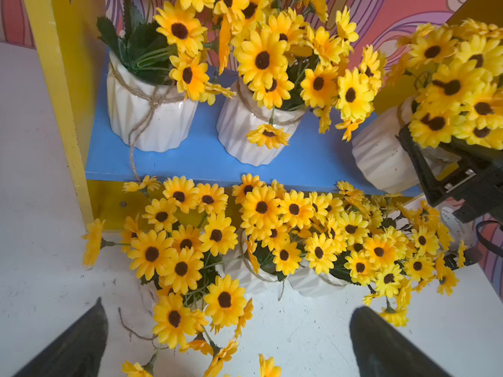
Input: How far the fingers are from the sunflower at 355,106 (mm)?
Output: 179
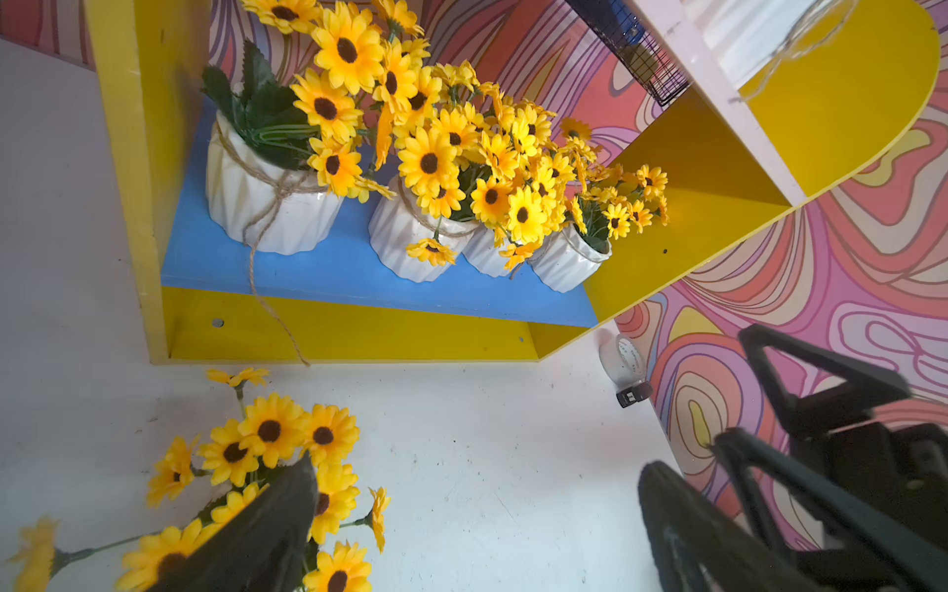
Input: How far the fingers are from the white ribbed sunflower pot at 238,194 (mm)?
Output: 226
